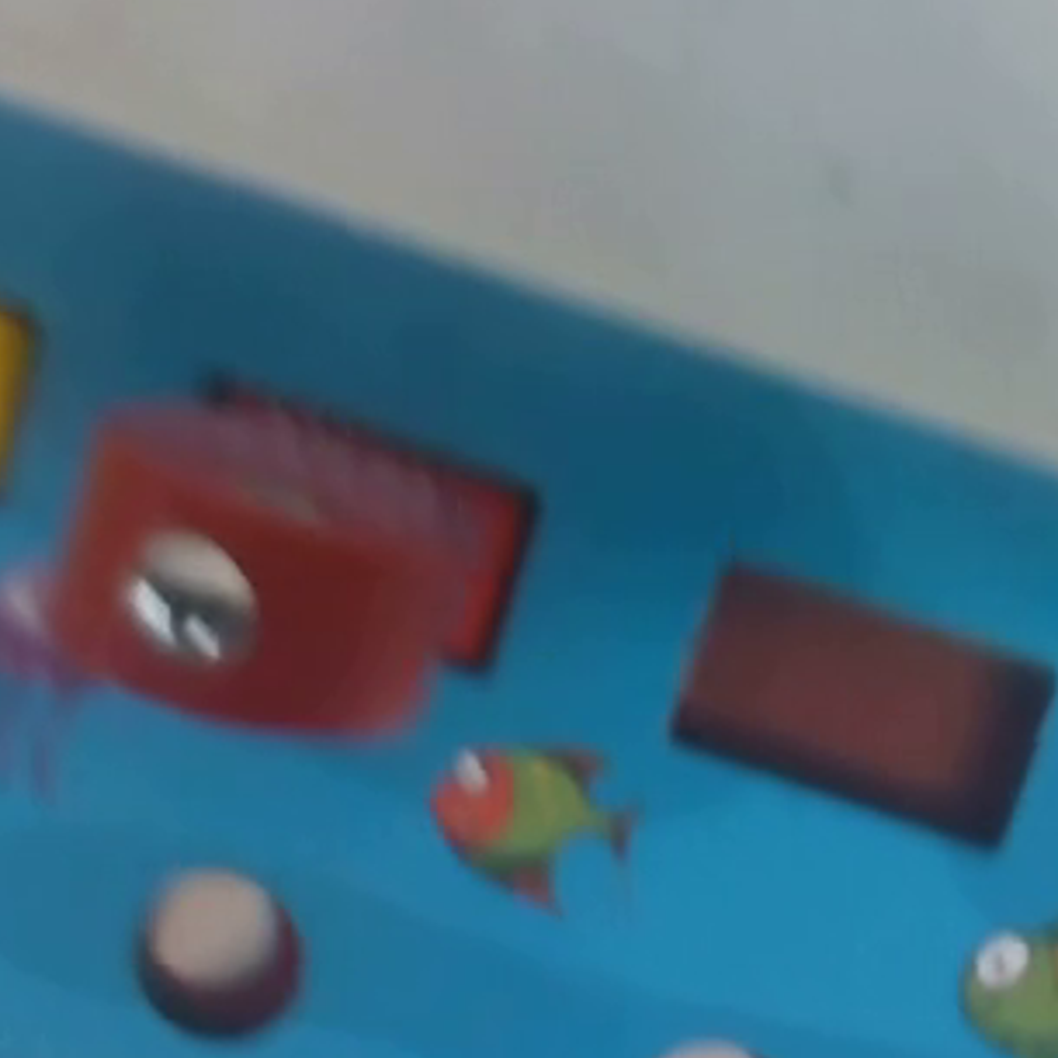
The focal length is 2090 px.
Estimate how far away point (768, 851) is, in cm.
15.4
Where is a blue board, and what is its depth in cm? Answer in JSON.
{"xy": [726, 920], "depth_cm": 15.5}
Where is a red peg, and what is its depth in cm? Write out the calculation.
Position in the image: (241, 574)
Endpoints: (76, 518), (446, 624)
Size in pixels = √((446 - 76)² + (624 - 518)²) = 385 px
True size ≈ 2.2 cm
Depth = focal length × true size / size in pixels = 2090 × 2.2 / 385 = 11.9 cm
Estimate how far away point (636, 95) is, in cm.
15.2
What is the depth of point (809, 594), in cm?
15.2
